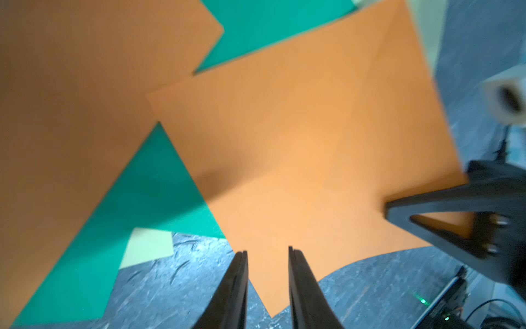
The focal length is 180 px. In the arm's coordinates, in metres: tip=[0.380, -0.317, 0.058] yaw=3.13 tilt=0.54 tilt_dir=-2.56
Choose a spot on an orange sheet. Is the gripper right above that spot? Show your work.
Orange sheet: pixel (320, 114)
Spot straight below the gripper: (240, 225)
Error right in the image ≈ 0.061 m
Error up in the image ≈ 0.073 m
Image right, in the arm's axes = (cos(yaw), sin(yaw)) = (cos(3.13), sin(3.13)) = (-1.000, 0.012)
Image up, in the arm's axes = (-sin(yaw), cos(yaw)) = (-0.012, -1.000)
Move = error right × image right + error up × image up = 0.061 × (-1.000, 0.012) + 0.073 × (-0.012, -1.000) = (-0.062, -0.072) m
New position = tip + move = (0.380, -0.317) + (-0.062, -0.072) = (0.318, -0.389) m
Distance to move = √((-0.062)² + (-0.072)²) = 0.095 m
Lined up (within 0.02 m)? 0.095 ≥ 0.02, so no
